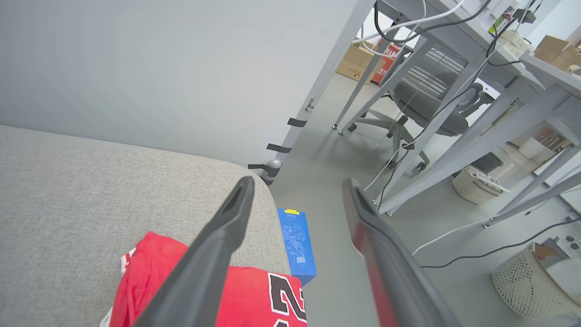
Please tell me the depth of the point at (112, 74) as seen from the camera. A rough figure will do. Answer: 41 centimetres
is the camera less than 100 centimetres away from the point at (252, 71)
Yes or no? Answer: yes
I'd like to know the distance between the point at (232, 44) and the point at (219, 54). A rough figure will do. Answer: 3 centimetres
